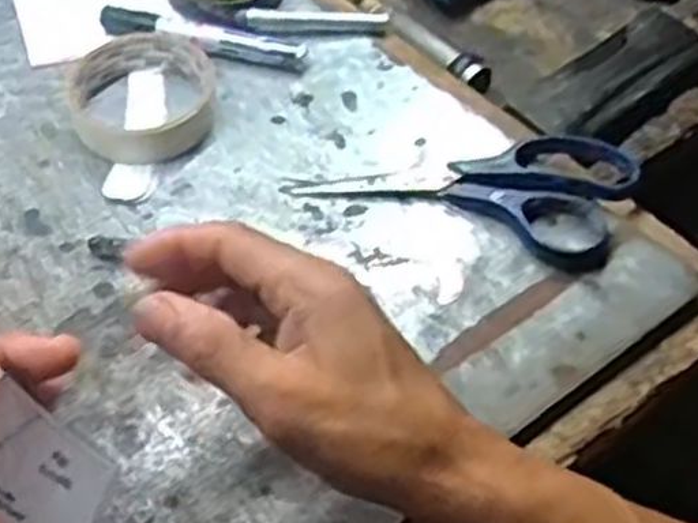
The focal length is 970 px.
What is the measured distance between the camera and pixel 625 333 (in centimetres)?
47.2

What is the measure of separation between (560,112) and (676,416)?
1.034 meters

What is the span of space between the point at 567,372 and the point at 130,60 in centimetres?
31.1

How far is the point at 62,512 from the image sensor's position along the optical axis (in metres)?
0.344

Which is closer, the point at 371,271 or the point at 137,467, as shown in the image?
the point at 137,467

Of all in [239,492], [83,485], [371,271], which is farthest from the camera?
[371,271]

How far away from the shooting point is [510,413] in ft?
1.461

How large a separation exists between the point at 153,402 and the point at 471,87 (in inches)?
10.84

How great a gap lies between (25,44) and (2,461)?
0.340 m

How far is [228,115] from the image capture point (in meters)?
0.563

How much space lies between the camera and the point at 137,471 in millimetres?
422

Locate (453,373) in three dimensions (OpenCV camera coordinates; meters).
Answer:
(0.047, 0.052, 0.458)

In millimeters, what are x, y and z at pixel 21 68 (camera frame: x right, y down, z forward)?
(-202, -119, 580)

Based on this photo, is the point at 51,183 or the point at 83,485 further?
the point at 51,183

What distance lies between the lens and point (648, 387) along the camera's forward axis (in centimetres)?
46.5

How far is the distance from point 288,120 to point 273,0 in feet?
0.337

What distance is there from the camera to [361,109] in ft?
1.864

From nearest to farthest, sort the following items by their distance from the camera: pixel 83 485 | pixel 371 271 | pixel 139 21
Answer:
1. pixel 83 485
2. pixel 371 271
3. pixel 139 21

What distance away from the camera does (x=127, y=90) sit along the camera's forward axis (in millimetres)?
569

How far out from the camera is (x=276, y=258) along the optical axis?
0.350m

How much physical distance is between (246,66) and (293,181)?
0.100 metres

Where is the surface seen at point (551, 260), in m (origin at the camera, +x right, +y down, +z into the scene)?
(0.099, 0.000, 0.498)

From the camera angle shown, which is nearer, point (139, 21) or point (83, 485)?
point (83, 485)
